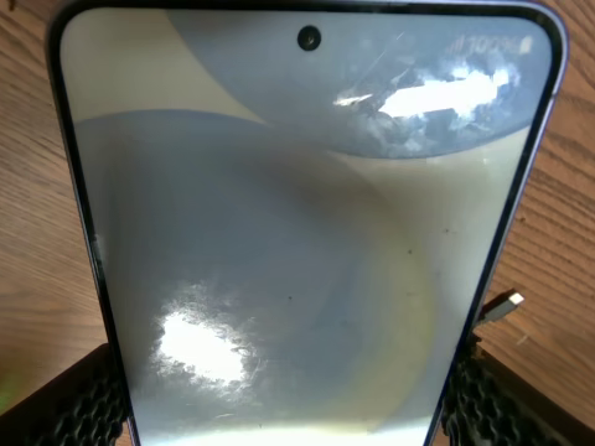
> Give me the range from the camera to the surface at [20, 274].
About 23.8cm.
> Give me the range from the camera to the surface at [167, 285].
About 7.6cm.
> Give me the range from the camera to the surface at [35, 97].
About 17.9cm.
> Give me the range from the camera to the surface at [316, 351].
About 8.6cm.
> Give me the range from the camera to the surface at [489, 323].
About 31.1cm.
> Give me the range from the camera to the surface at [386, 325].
About 8.4cm.
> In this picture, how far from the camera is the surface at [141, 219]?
About 6.9cm.
